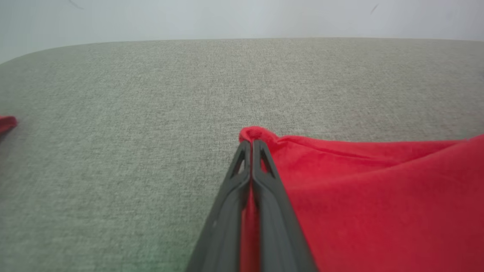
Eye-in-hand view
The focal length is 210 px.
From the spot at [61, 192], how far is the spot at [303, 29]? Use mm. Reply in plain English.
Straight-line distance, the spot at [61, 192] to the spot at [303, 29]: 444 mm.
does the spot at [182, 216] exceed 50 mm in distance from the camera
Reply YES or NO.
YES
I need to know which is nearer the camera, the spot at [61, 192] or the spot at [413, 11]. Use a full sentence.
The nearer to the camera, of the spot at [61, 192] and the spot at [413, 11], is the spot at [61, 192].
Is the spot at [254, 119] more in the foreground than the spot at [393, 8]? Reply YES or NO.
YES
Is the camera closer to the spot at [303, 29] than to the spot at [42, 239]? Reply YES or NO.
NO
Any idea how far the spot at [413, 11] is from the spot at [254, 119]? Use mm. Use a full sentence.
The estimated distance from the spot at [254, 119] to the spot at [413, 11] is 489 mm.
